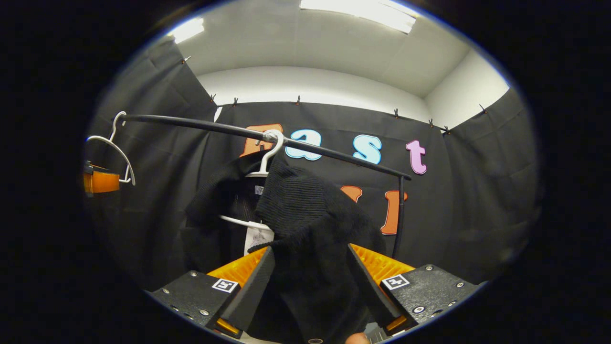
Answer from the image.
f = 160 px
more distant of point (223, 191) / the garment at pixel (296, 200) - Point (223, 191).
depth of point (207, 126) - 225 millimeters.
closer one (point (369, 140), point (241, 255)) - Point (241, 255).
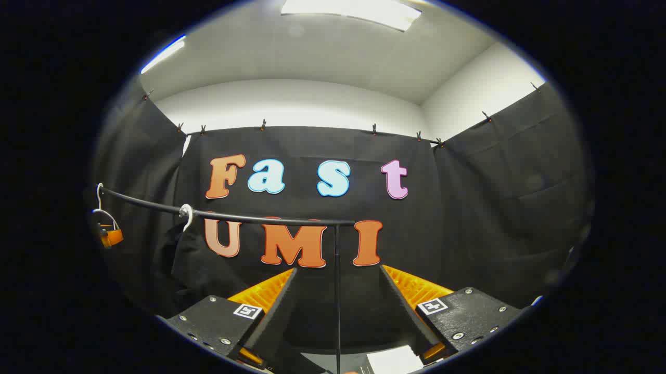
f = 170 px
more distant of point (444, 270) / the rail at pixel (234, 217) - Point (444, 270).
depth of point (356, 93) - 1905 millimeters.
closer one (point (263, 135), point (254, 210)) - Point (254, 210).
